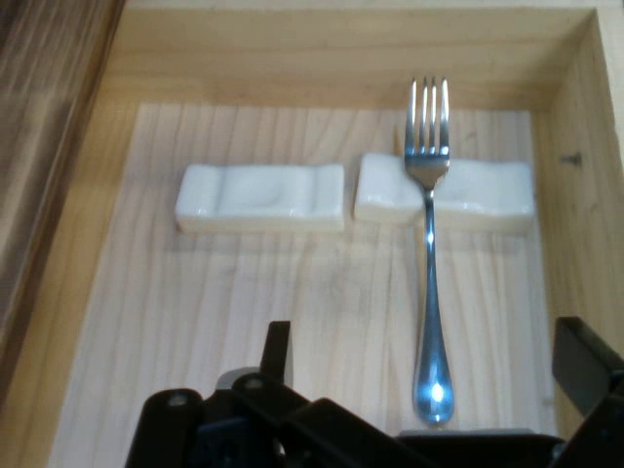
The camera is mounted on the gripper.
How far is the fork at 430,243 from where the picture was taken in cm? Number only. 35.0
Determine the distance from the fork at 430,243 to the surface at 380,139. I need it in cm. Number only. 9.1
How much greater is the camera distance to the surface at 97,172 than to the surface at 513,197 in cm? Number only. 5.8
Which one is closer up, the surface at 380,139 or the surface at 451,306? surface at 451,306
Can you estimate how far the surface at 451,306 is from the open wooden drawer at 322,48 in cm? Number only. 17.7
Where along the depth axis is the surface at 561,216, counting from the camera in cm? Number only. 34.7
